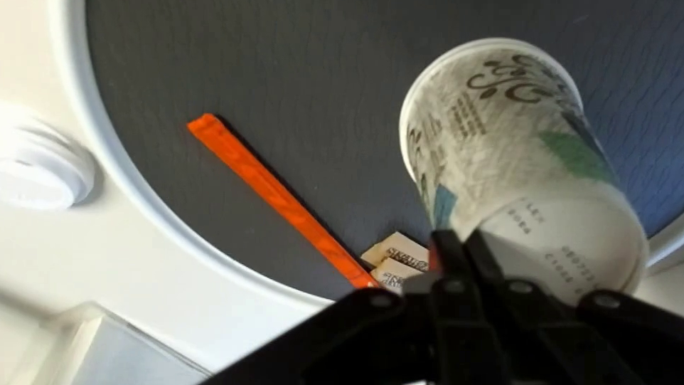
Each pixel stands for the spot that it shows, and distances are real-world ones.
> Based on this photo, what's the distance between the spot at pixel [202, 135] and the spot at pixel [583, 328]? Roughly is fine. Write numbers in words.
thirty-one centimetres
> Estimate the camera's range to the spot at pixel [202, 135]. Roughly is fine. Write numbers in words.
thirty-six centimetres
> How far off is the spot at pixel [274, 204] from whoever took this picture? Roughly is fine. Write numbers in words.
forty-one centimetres
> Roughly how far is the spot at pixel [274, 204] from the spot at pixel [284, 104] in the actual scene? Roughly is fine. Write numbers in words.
nine centimetres
